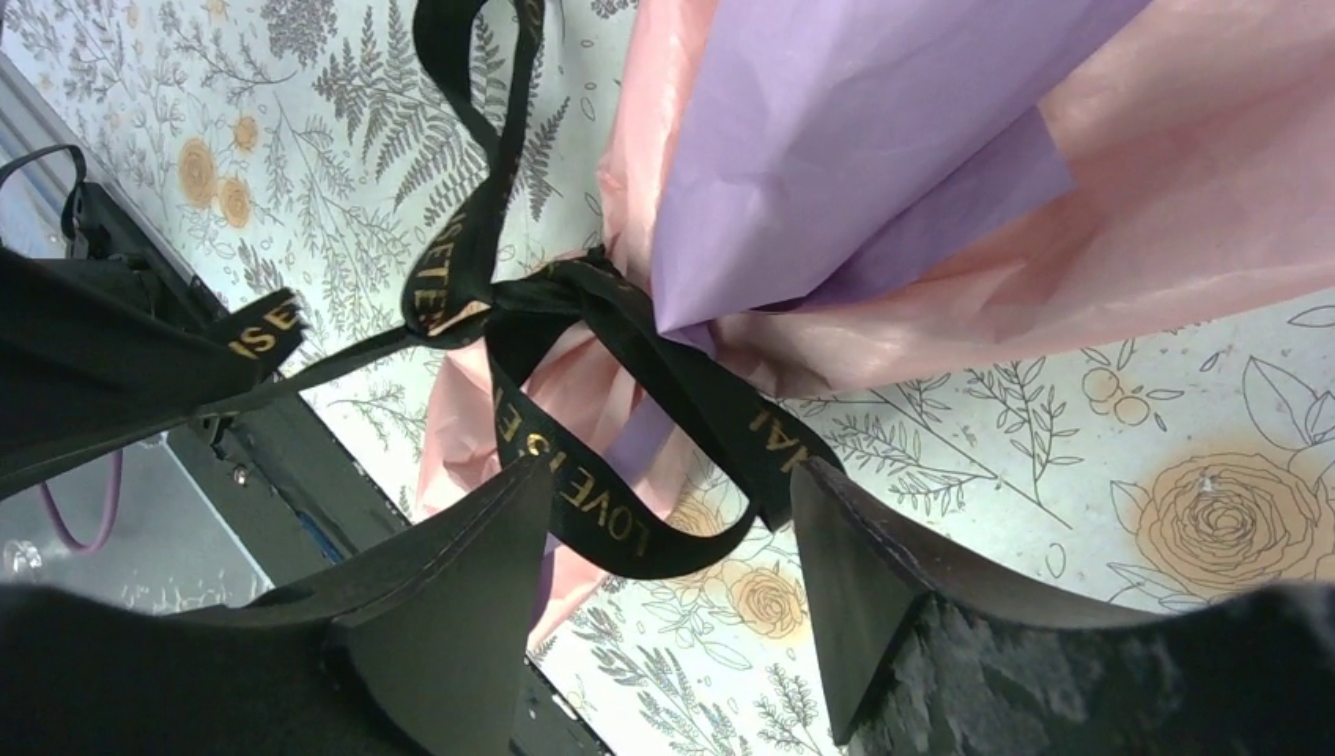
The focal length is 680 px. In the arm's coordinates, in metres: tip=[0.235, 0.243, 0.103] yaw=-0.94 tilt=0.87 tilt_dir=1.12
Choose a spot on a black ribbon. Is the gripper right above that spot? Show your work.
Black ribbon: pixel (748, 433)
Going straight down, the gripper lands at: (731, 441)
Error right in the image ≈ 0.003 m
Error up in the image ≈ 0.002 m
Image right, in the arm's axes = (cos(yaw), sin(yaw)) = (cos(-0.94), sin(-0.94)) = (0.590, -0.808)
Image up, in the arm's axes = (-sin(yaw), cos(yaw)) = (0.808, 0.590)
Move = error right * image right + error up * image up = 0.003 * (0.590, -0.808) + 0.002 * (0.808, 0.590) = (0.003, -0.001) m
Goal = tip + move = (0.235, 0.243) + (0.003, -0.001) = (0.238, 0.242) m
Distance to move = sqrt(0.003^2 + (-0.001)^2) = 0.003 m
Lined up (within 0.02 m)? 0.003 < 0.02, so yes
